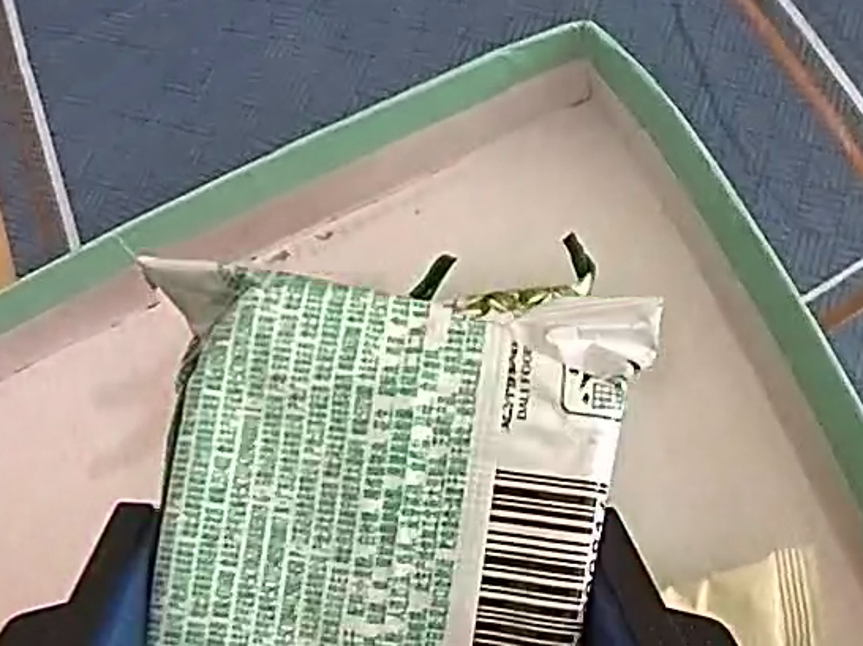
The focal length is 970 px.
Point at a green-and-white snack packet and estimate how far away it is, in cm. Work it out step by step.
Position in the image: (384, 501)
Edges: (163, 520), (594, 555)
Span in the image = √((594 - 163)² + (555 - 520)²) = 432 px
Actual span ≈ 4.8 cm
Distance from the camera = focal length · actual span / span in the image = 970 · 4.8 / 432 = 10.8 cm
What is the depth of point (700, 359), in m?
0.201
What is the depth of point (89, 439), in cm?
23.1
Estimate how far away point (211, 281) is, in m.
0.115
